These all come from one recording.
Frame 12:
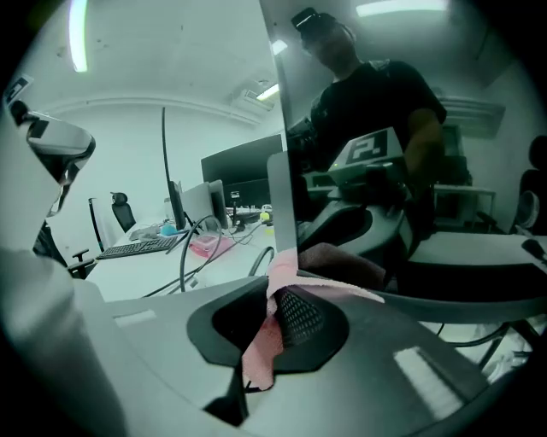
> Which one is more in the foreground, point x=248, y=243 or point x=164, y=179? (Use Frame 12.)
point x=248, y=243
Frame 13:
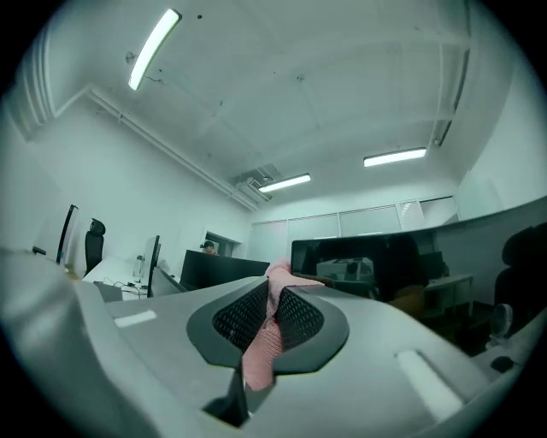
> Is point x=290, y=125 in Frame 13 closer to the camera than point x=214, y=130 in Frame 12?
yes
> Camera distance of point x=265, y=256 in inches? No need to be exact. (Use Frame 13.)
119
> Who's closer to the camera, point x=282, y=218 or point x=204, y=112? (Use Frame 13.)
point x=204, y=112
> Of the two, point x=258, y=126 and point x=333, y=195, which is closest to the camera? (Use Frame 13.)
point x=258, y=126
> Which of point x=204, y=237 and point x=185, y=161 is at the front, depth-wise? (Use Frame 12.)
point x=204, y=237
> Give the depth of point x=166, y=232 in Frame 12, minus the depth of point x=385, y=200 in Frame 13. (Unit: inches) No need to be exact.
-57
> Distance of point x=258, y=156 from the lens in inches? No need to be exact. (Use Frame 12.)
26
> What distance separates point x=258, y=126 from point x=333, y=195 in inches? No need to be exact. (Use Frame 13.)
84
